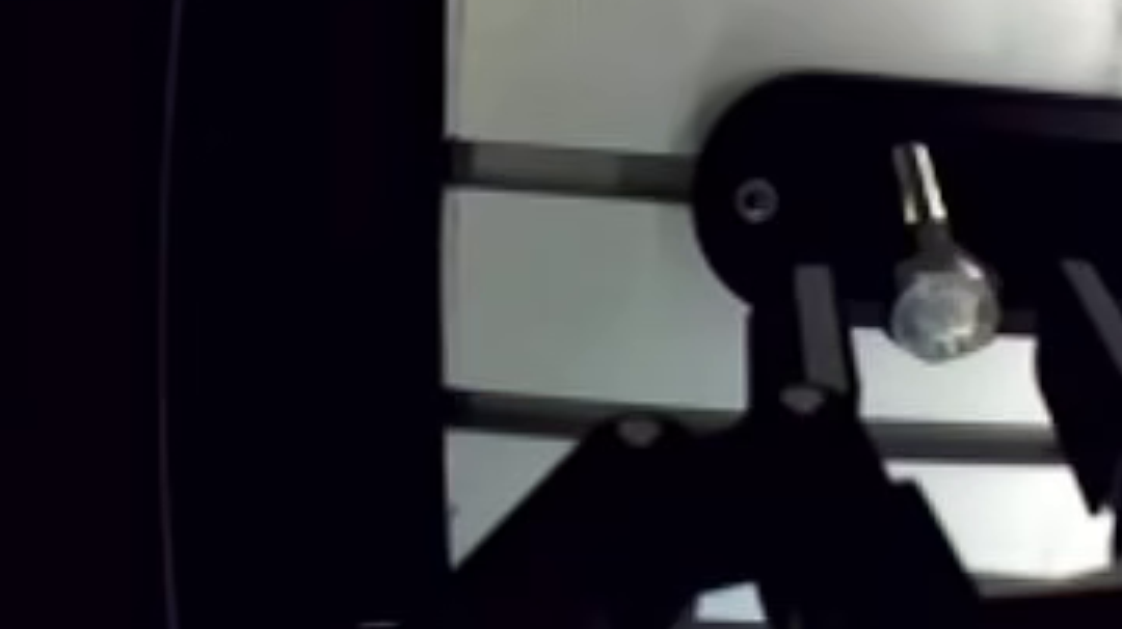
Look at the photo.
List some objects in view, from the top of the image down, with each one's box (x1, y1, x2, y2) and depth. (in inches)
silver metal bolt: [888, 143, 1000, 364], 6.7 in
silver metal bolt: [732, 177, 779, 224], 8.2 in

